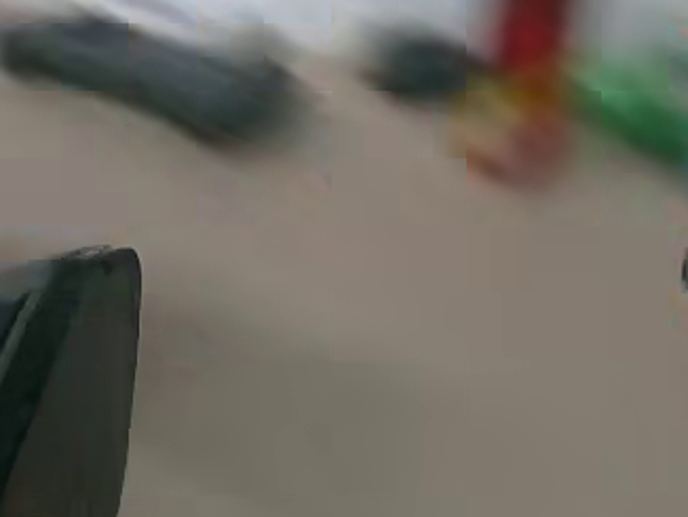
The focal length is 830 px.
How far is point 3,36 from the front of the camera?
54.2 centimetres

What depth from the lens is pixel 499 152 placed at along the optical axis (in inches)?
17.88

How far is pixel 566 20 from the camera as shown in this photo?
16.39 inches

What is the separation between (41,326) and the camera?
0.070 meters

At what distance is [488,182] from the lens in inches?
18.26

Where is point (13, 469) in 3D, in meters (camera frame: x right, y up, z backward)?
(-0.024, -0.015, -0.059)

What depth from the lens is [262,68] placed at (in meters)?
0.510

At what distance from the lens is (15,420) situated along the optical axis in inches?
2.43

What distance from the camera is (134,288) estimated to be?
0.099 m

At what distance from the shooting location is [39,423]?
2.50 inches
